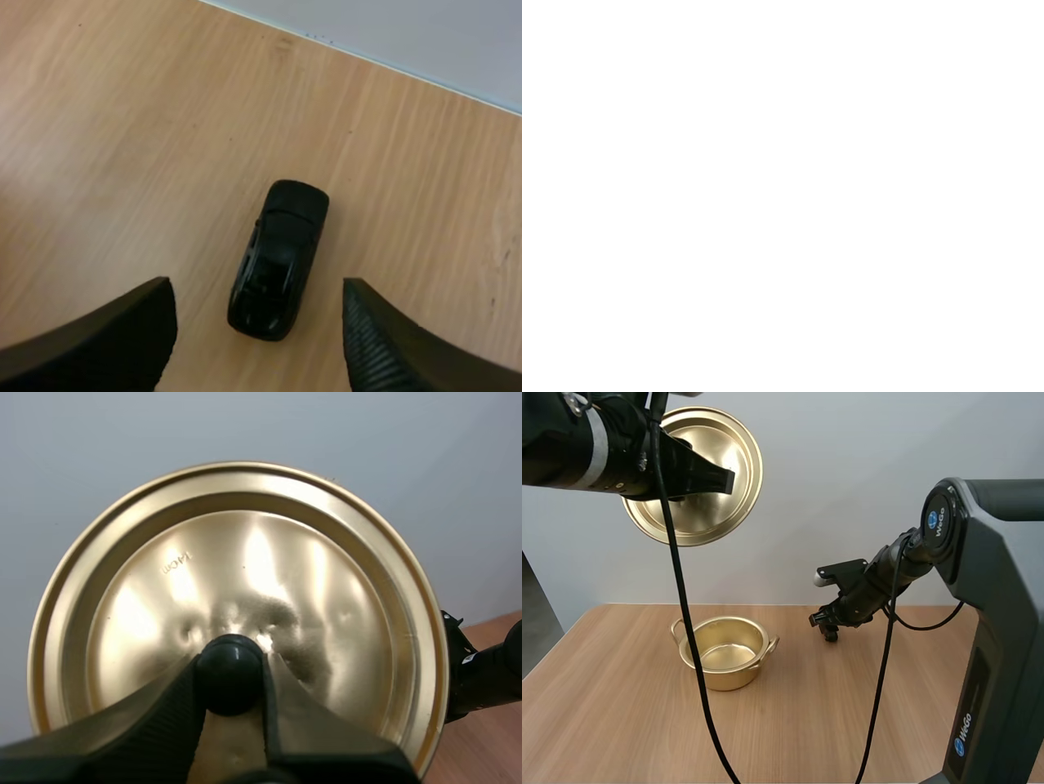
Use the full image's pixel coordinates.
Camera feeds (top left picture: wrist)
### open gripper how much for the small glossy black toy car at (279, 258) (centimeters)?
2.7 cm

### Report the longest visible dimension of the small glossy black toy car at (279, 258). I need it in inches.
2.6 in

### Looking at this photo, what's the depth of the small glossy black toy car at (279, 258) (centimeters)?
14.5 cm

